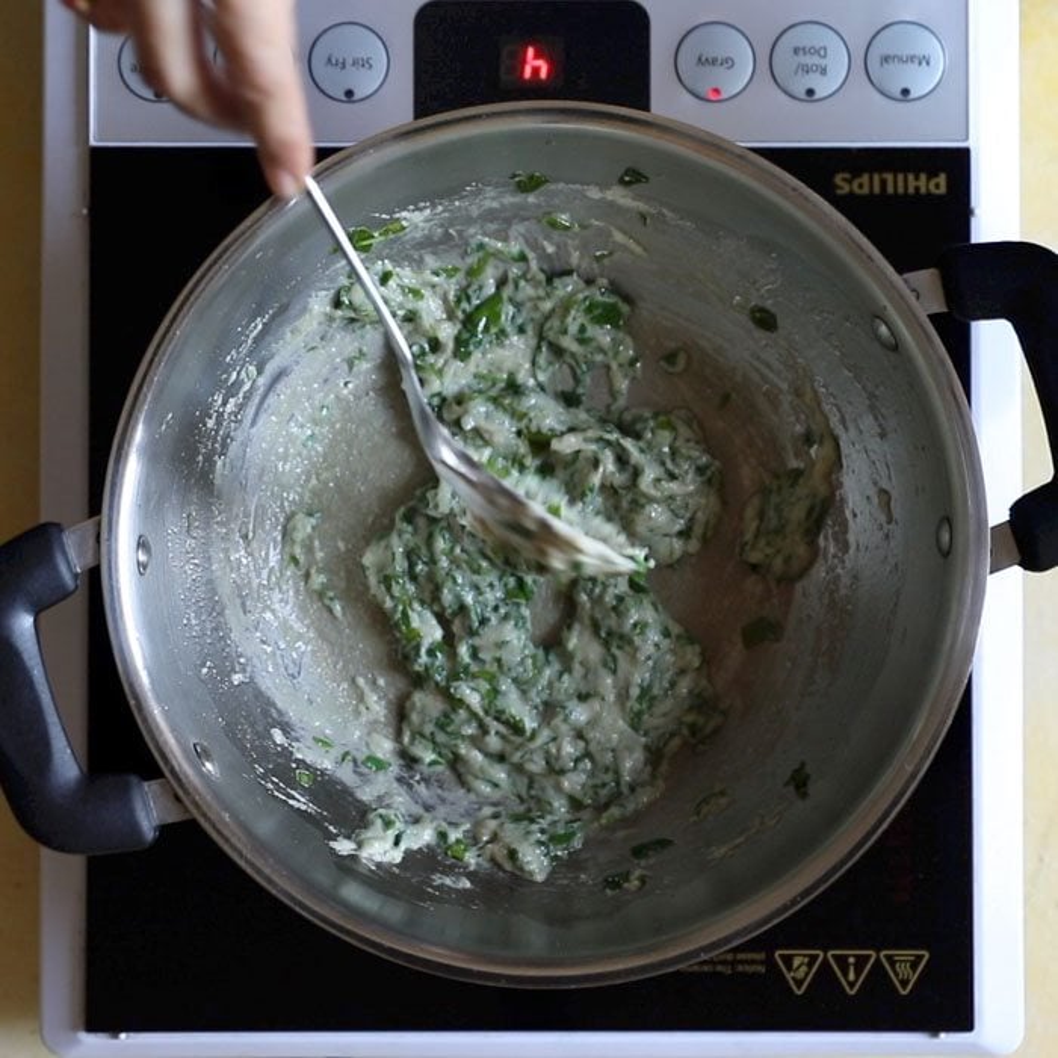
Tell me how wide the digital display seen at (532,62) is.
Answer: 19mm.
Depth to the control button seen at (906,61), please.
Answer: 598mm.
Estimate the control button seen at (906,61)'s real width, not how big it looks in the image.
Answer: 24mm.
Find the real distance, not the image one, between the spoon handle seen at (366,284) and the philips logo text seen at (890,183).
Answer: 165mm.
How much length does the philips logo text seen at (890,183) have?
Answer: 34mm.
